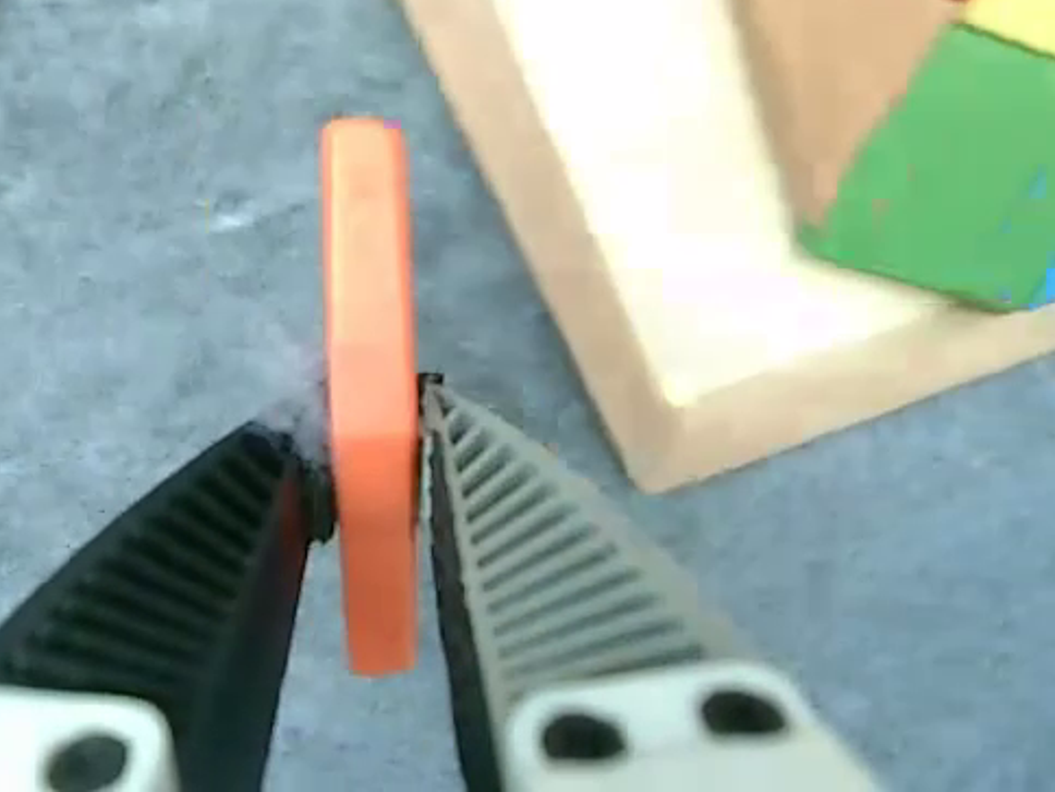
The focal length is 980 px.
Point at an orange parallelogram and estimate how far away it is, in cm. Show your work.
Location: (371, 334)
Edge pixels: (330, 398), (417, 394)
Size in the image = sqrt((417 - 330)^2 + (398 - 394)^2) = 87 px
Physical size ≈ 1.0 cm
Distance = focal length * physical size / size in the image = 980 * 1.0 / 87 = 11.3 cm
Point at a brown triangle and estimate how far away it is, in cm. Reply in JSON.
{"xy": [835, 33], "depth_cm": 12.5}
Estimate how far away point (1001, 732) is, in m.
0.202
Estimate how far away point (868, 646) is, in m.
0.193
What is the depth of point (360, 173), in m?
0.112
